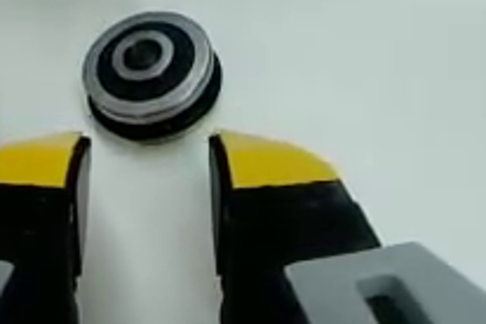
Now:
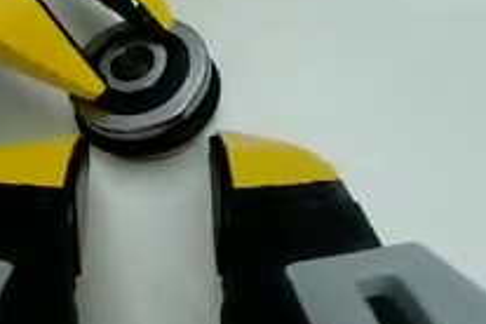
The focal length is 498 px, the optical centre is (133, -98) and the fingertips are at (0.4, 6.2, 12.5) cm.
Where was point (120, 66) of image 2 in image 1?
[130, 57]
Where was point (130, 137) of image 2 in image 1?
[137, 122]
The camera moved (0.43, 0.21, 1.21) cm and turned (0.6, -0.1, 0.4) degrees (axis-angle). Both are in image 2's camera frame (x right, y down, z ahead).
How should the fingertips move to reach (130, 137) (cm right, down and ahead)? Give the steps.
In image 1: (137, 122)
Lens distortion: too large to triangulate
Estimated depth ≈ 12.3 cm
Right of the camera ≈ -0.1 cm
Down from the camera ≈ 6.3 cm
From the fingertips = (right, down, depth) − fingertips = (-0.1, 6.3, 12.3) − (0.4, 6.2, 12.5) = (-0.5, 0.1, -0.2) cm
Between the fingers? yes
